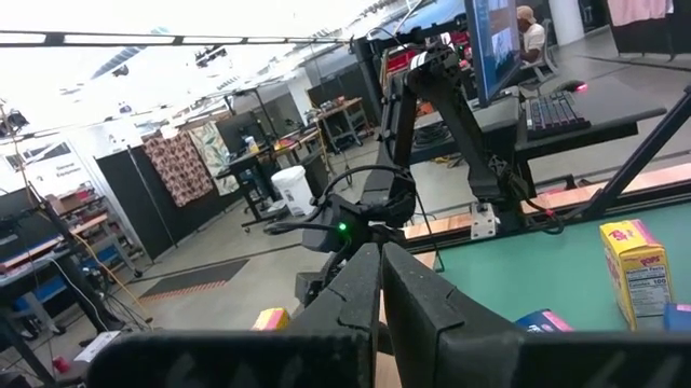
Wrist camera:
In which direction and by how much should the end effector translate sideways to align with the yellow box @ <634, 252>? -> 302 mm right
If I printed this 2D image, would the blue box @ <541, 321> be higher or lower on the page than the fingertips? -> lower
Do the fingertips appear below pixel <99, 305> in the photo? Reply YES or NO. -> NO
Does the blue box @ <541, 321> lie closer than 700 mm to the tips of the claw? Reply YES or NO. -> YES
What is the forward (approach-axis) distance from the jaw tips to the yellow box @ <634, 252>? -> roughly 240 mm
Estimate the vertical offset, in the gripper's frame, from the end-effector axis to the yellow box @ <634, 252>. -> 131 mm down
